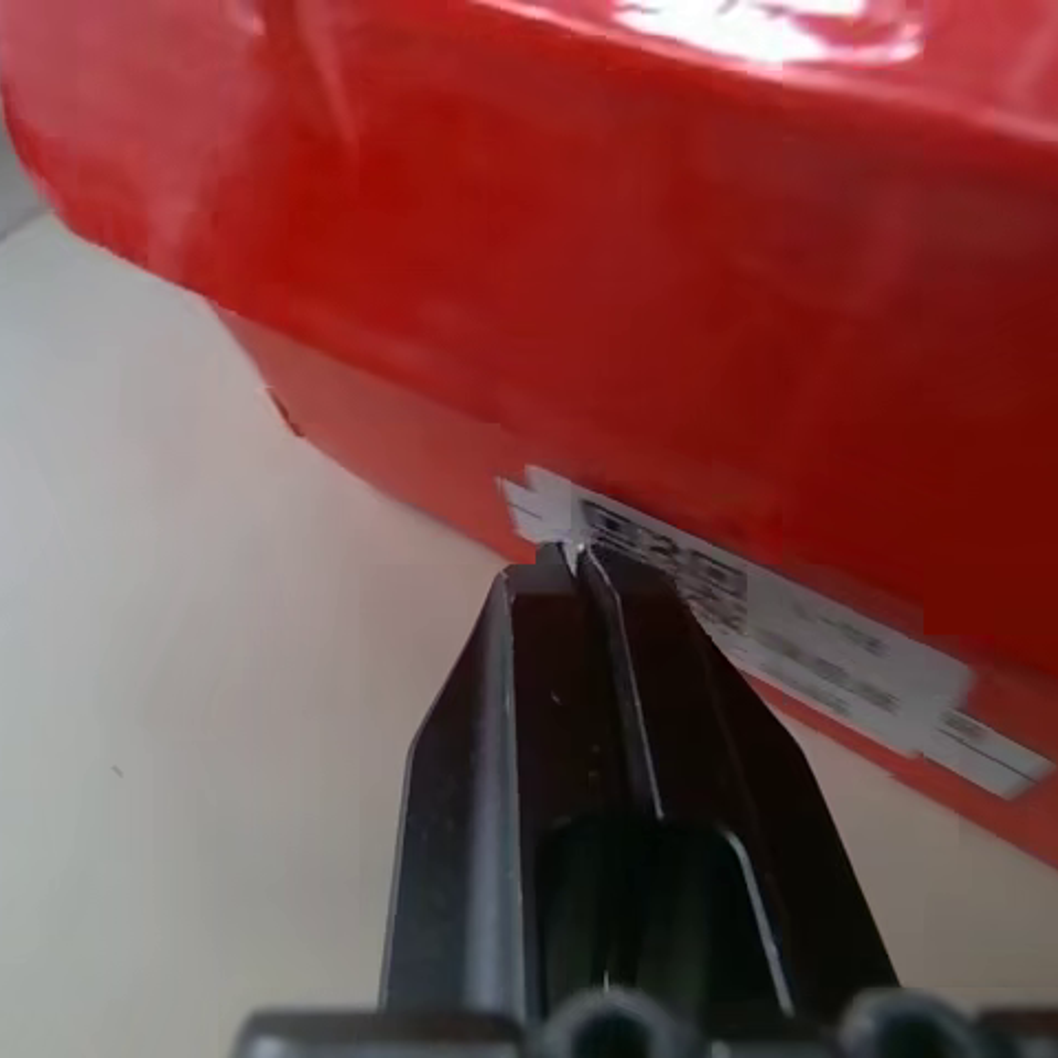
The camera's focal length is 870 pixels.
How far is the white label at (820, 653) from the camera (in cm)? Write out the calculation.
Physical span ≈ 6.5 cm
Edge pixels: (506, 496), (1050, 768)
Span in pixels = √((1050 - 506)² + (768 - 496)²) = 608 px
Depth = focal length × physical span / span in pixels = 870 × 6.5 / 608 = 9.3 cm
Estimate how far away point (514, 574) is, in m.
0.090
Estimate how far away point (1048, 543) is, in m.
0.067
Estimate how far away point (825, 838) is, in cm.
6.3
